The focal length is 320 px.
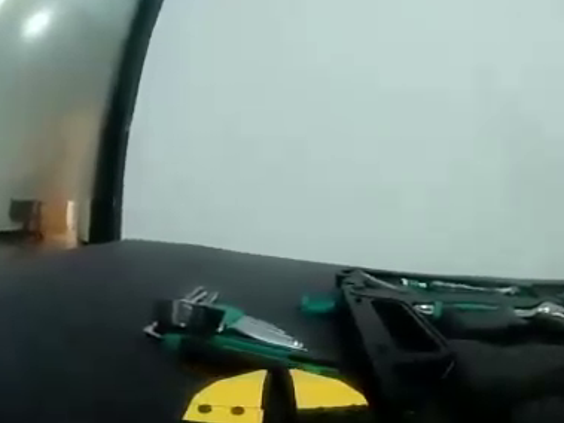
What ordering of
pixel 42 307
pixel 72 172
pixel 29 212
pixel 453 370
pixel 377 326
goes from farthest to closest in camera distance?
1. pixel 72 172
2. pixel 29 212
3. pixel 42 307
4. pixel 377 326
5. pixel 453 370

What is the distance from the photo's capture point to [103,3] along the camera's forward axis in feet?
1.644

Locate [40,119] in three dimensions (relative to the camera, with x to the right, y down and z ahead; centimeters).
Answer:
(-43.7, -17.5, 43.3)

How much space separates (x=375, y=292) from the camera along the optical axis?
253mm

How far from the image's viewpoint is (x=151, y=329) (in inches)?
8.09

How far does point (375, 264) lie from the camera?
62.3cm

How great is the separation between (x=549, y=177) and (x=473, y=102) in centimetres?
27.9

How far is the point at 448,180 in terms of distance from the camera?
0.604 metres

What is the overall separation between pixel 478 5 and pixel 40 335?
1.023 metres

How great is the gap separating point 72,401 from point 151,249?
0.466 m

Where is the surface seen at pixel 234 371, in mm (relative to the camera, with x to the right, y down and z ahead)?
(-27, 89, 160)

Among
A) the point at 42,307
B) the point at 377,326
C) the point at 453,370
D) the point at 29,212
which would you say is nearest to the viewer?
the point at 453,370

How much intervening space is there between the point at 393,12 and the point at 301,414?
792mm

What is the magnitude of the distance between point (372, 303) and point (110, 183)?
636 mm

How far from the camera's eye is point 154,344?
0.190 meters

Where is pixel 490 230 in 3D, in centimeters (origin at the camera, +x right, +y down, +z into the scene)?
(46.4, 3.4, 59.4)

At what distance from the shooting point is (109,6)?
1.719ft

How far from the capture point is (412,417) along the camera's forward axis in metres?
0.089

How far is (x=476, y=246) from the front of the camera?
0.598 meters

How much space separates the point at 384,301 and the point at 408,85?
0.548 meters

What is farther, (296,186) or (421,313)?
(296,186)

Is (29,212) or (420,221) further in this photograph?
(420,221)

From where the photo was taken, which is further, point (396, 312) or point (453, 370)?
point (396, 312)
